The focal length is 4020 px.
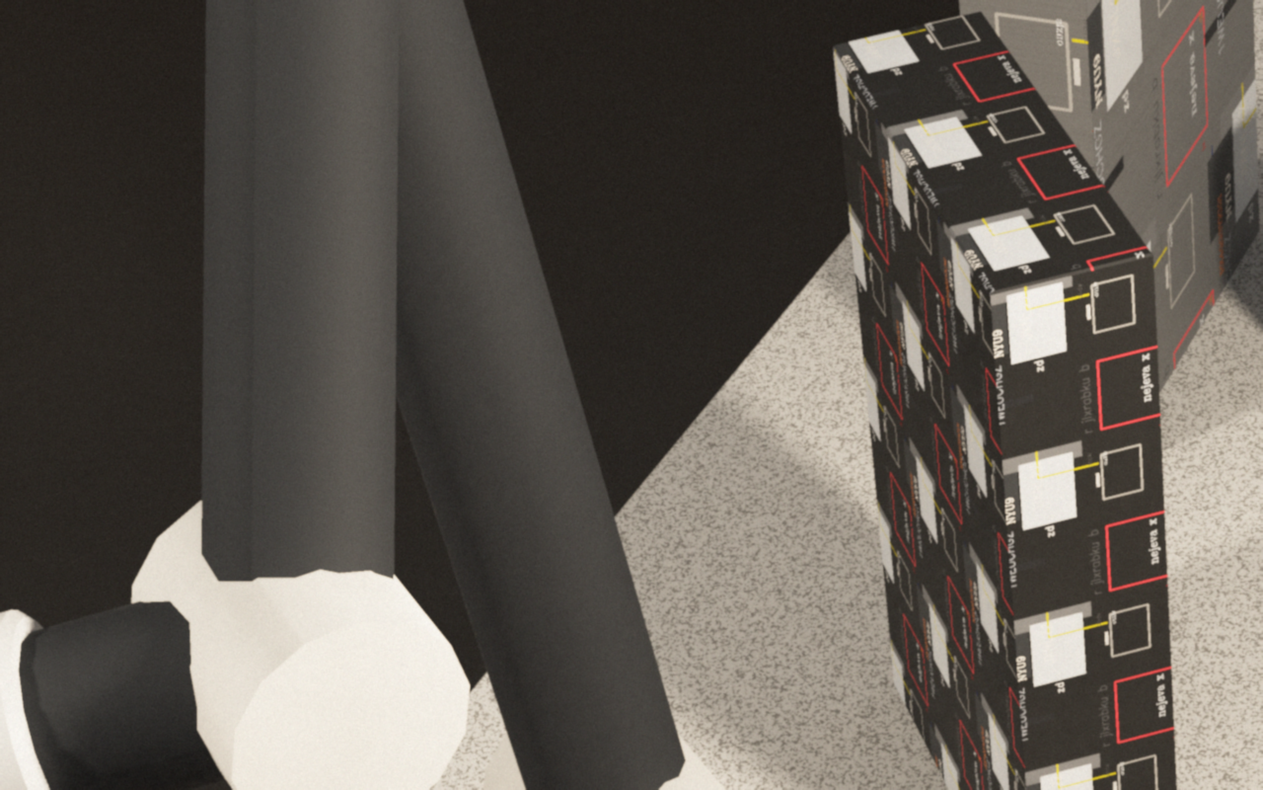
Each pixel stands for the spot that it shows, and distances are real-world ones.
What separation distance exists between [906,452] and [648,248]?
1.598 metres

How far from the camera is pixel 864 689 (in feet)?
5.266

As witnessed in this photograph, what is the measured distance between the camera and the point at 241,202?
1069 millimetres

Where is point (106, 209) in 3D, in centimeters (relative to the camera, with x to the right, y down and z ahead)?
(-41.8, -14.7, 320.3)

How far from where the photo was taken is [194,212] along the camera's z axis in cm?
318.4

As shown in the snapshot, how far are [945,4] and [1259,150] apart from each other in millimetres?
1439

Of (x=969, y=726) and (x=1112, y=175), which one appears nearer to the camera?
(x=969, y=726)

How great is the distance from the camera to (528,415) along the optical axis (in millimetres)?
1194

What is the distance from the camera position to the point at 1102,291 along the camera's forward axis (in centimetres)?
130.7

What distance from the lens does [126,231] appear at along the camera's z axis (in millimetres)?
3173

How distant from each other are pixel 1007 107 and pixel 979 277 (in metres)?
0.104

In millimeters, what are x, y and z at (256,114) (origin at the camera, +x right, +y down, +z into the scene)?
(-100, -74, 1066)

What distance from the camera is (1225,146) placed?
177.0 centimetres

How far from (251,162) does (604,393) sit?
185.4 centimetres

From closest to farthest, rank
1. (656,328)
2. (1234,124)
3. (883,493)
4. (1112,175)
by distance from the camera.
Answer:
(883,493), (1112,175), (1234,124), (656,328)

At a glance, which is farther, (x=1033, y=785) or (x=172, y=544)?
(x=1033, y=785)

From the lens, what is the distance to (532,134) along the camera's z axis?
322.4cm
